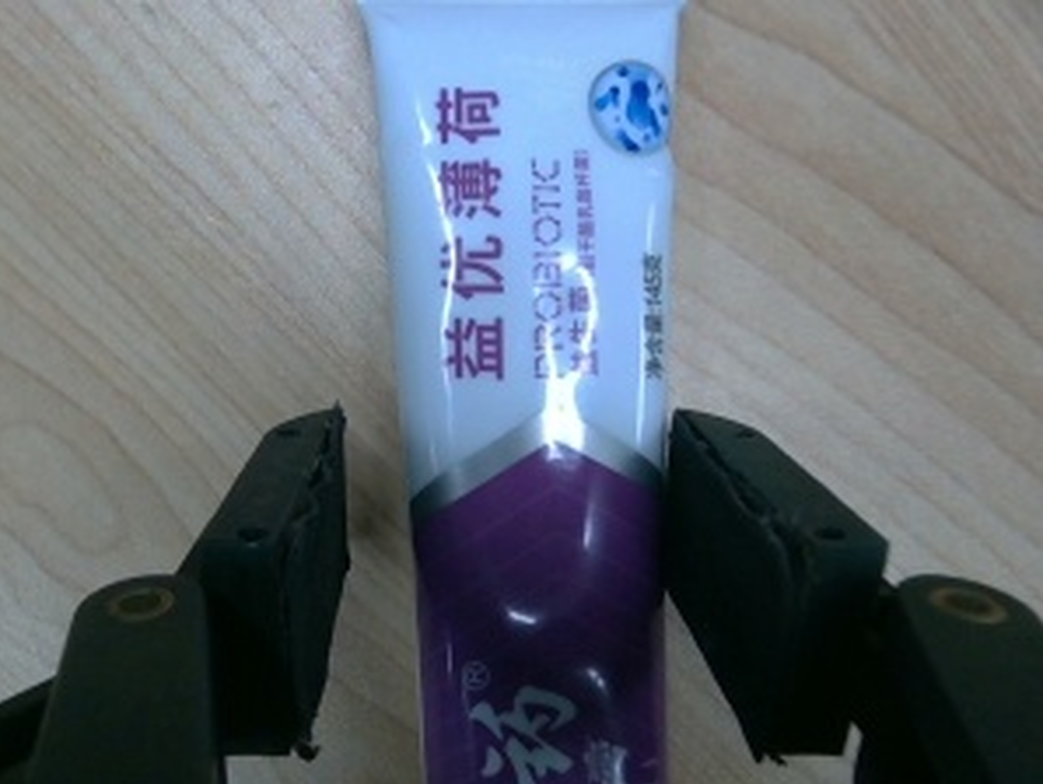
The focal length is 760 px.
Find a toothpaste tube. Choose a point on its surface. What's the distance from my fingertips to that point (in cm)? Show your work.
Where the fingertips would meet: pixel (503, 463), depth ≈ 11.2 cm
Toothpaste tube: pixel (523, 85), depth ≈ 10.0 cm
Forward = object depth - fingertip depth = 10.0 - 11.2 = -1.2 cm
Right of the fingertips ≈ 0.2 cm
Down from the fingertips ≈ -5.1 cm
Distance = √(forward² + right² + down²) = √((-1.2)² + 0.2² + (-5.1)²) = 5.2 cm
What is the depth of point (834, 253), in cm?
11.3
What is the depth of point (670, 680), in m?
0.114
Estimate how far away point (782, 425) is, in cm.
11.4
